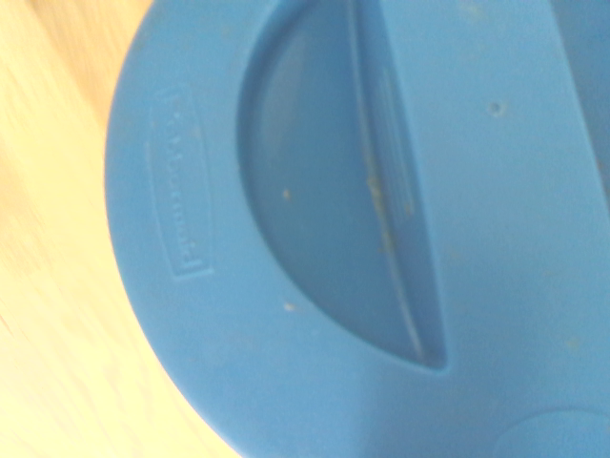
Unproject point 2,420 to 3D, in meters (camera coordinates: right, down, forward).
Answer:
(-0.233, 0.151, 0.448)

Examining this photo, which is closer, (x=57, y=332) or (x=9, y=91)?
(x=9, y=91)

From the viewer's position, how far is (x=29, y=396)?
44.5 cm

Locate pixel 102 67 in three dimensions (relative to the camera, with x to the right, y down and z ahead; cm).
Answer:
(-12.6, -9.7, 36.0)

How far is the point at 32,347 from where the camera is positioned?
43.0cm

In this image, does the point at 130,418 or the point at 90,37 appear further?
the point at 130,418

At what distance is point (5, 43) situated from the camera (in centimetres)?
34.3

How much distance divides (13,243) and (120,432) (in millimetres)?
184

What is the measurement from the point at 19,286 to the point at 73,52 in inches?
6.63

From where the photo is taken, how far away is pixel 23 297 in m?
0.412

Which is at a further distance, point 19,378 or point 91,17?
point 19,378

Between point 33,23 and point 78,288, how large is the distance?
181 millimetres

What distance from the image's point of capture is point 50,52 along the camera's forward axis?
0.350 meters

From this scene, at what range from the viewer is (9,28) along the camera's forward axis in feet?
1.120

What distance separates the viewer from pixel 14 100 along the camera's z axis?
0.358m

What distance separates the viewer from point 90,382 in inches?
17.86

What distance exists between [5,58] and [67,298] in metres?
0.169

